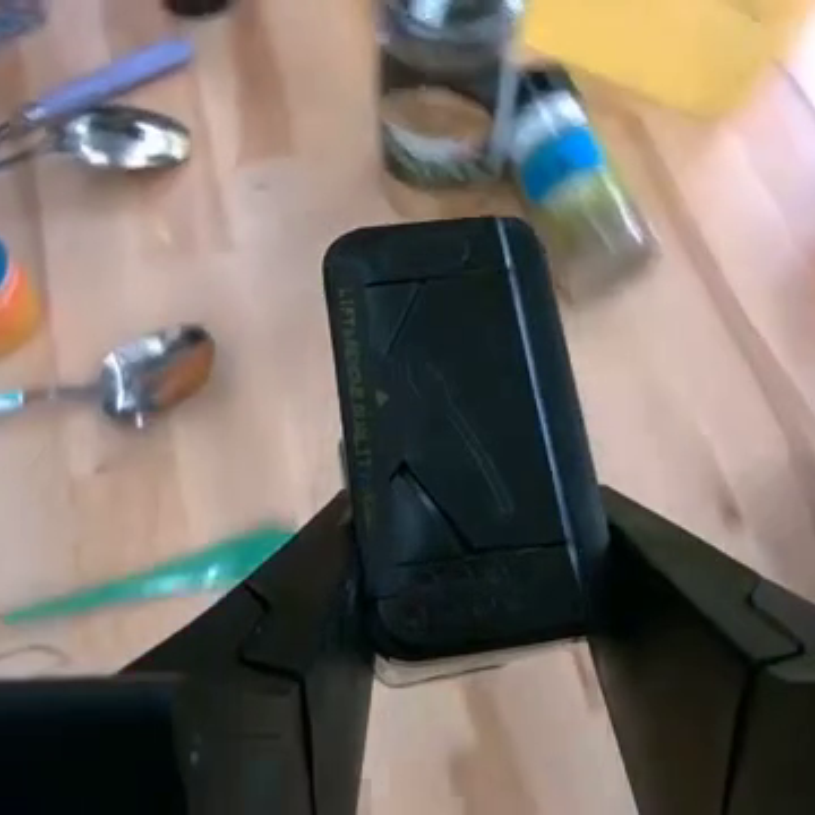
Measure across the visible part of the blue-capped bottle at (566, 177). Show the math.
Physical size ≈ 3.7 cm
Opposite edges: (526, 198), (605, 159)
Size in the image = √((605 - 526)² + (198 - 159)²) = 88 px
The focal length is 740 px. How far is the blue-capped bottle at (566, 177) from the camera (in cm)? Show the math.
Distance from the camera = focal length · physical size / size in the image = 740 · 3.7 / 88 = 31.1 cm
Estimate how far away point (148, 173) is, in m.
0.364
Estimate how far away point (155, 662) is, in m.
0.061
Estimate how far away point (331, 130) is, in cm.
37.8
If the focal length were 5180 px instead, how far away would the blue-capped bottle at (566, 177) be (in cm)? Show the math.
Distance from the camera = focal length · physical size / size in the image = 5180 · 3.7 / 88 = 217.8 cm
